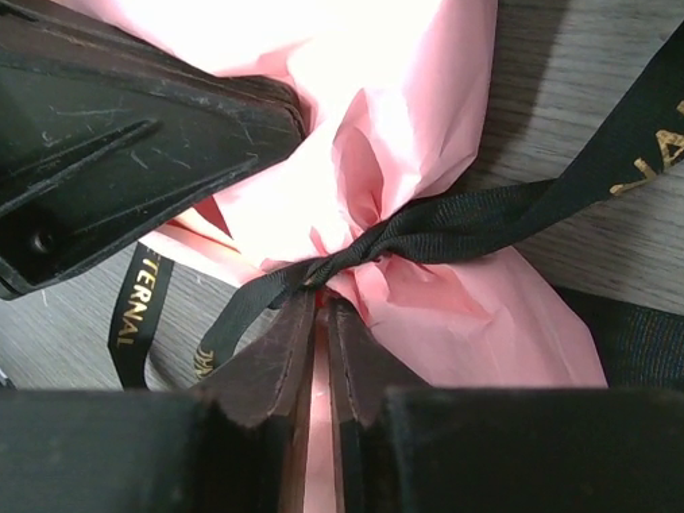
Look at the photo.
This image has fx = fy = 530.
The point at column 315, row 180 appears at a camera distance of 128 mm.
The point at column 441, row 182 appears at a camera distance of 134 mm.
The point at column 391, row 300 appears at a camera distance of 121 mm.
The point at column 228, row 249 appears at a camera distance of 175 mm.
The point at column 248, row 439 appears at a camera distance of 49 mm.
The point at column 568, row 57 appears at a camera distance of 139 mm.
